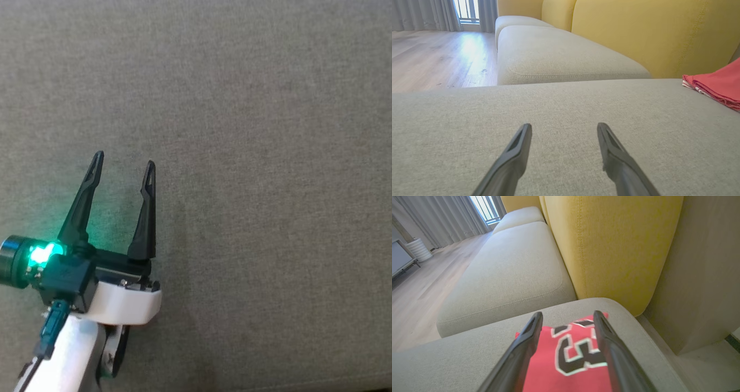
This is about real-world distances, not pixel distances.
pixel (579, 119)–pixel (452, 17) distance = 361.8 cm
pixel (472, 134) distance from viewpoint = 16.3 cm
pixel (530, 21) → pixel (734, 123) length = 180.7 cm
real distance pixel (732, 10) to pixel (533, 96) = 73.1 cm
pixel (530, 21) depth (from camera) = 173.8 cm
